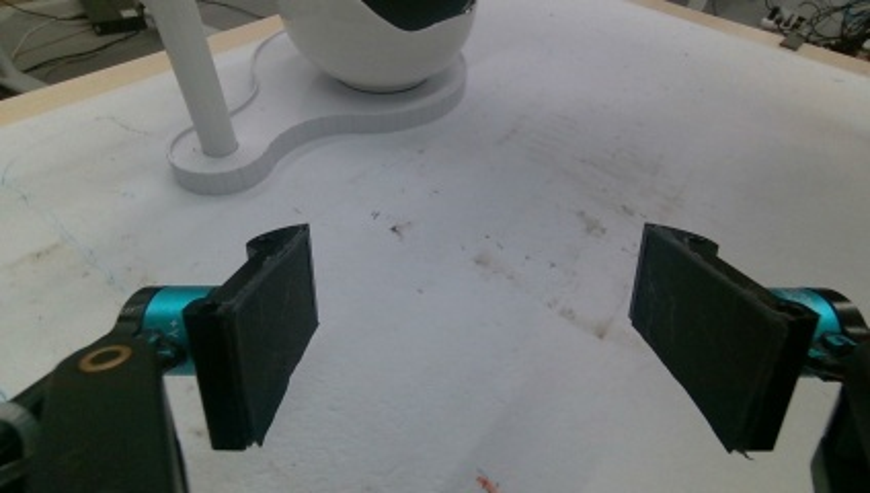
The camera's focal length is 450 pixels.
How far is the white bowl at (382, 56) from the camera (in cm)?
29.6
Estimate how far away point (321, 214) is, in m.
0.253
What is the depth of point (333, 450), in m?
0.169
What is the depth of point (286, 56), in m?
0.351
